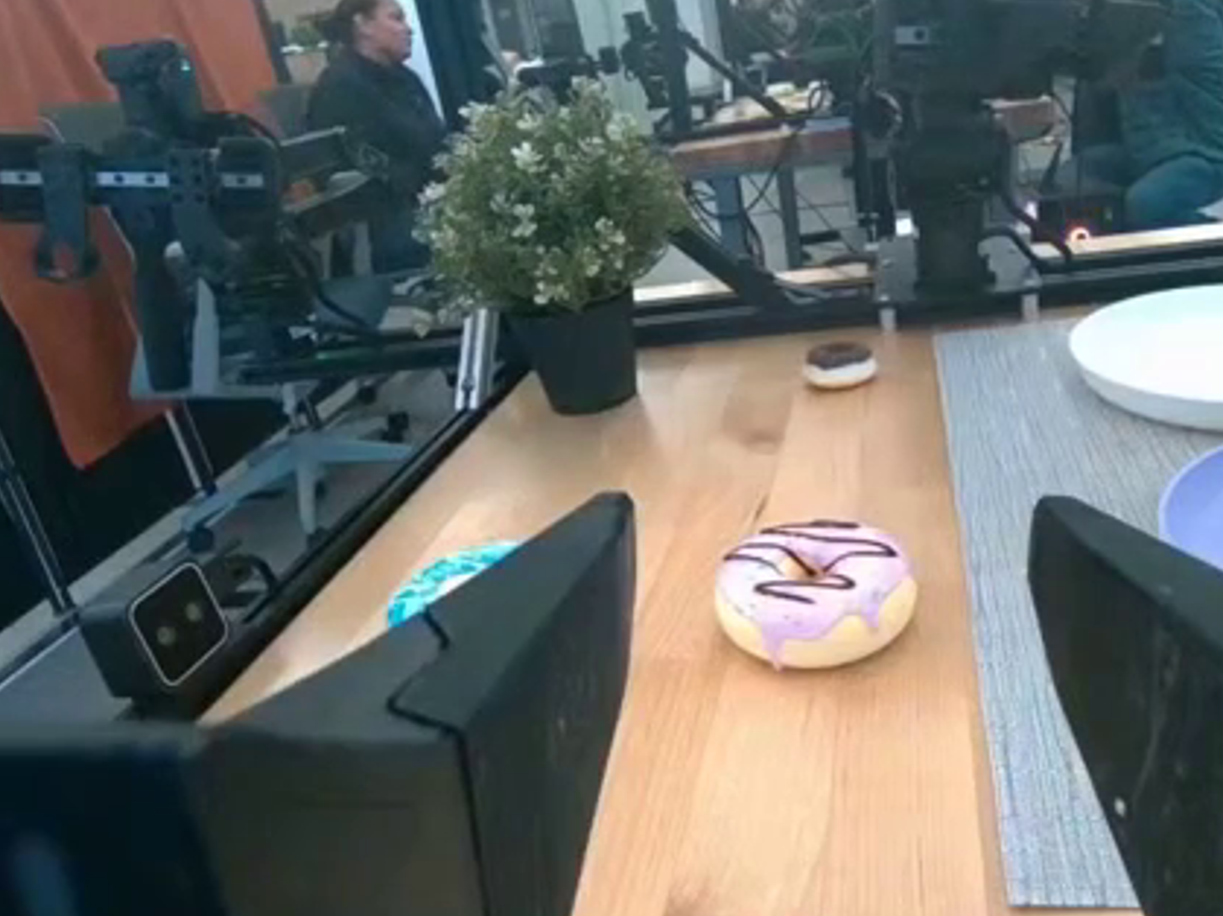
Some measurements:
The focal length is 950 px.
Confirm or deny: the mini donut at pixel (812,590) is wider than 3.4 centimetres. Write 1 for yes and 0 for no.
1

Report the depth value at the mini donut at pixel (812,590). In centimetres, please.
37.3 centimetres.

